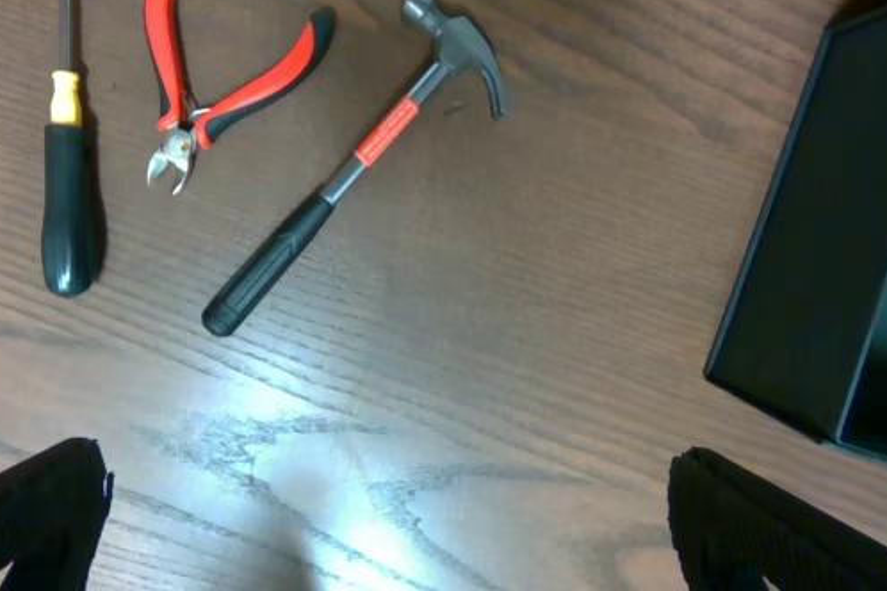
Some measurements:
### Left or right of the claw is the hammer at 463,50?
It's right for the hammer at 463,50.

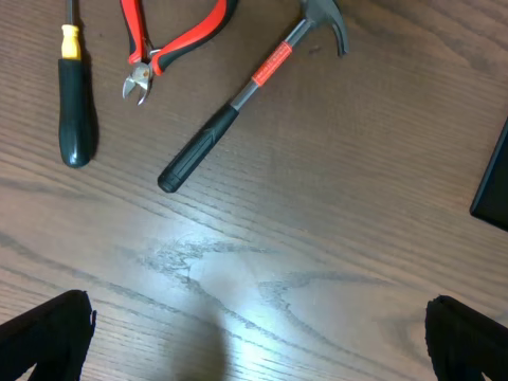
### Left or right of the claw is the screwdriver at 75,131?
It's left for the screwdriver at 75,131.

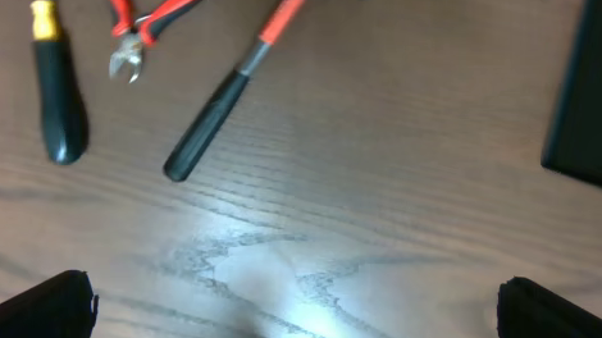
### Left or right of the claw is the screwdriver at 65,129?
It's left for the screwdriver at 65,129.

